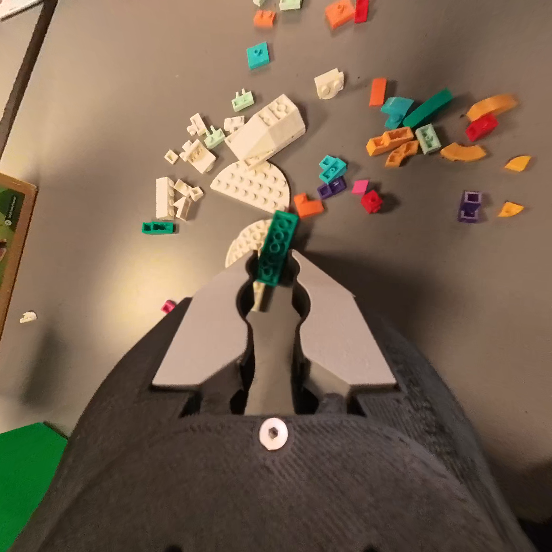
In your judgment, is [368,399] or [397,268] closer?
[368,399]

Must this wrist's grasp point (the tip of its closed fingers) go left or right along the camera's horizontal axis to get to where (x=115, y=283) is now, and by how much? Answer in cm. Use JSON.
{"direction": "left", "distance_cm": 13.2}

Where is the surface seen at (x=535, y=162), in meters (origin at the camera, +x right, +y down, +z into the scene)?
(0.141, -0.061, 0.126)

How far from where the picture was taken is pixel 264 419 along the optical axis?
0.174ft

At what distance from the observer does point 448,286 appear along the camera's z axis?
0.130 m

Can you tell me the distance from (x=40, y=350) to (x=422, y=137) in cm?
33.3

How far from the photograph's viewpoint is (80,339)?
19.1 cm

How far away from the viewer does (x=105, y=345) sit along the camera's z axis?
184 mm

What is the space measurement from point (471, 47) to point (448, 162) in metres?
0.074

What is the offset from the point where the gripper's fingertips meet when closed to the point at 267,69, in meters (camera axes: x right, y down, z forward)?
(-0.007, -0.142, 0.024)

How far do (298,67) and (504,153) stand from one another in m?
0.145

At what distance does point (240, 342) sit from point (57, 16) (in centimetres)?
41.1

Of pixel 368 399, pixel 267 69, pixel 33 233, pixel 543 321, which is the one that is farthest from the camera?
pixel 33 233

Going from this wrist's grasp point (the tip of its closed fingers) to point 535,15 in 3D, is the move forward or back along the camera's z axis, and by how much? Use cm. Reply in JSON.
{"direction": "back", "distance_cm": 1.8}

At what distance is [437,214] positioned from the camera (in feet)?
0.444

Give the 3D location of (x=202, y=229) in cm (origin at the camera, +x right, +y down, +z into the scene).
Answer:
(-5.5, -3.5, 17.4)

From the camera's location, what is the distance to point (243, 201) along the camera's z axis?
0.550 feet

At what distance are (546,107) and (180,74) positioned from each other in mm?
253

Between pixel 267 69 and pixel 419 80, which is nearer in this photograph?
pixel 419 80

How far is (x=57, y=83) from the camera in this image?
0.776 ft

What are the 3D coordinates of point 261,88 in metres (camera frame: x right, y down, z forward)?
(-0.011, -0.142, 0.175)

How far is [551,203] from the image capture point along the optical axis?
12.2 cm

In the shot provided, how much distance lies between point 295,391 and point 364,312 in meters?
0.083

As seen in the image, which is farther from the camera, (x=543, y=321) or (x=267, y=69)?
(x=267, y=69)

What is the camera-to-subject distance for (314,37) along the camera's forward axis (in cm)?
16.9

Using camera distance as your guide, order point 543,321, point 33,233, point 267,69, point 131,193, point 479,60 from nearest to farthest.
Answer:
point 543,321 < point 479,60 < point 267,69 < point 131,193 < point 33,233

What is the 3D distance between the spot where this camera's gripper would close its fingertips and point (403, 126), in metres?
0.113
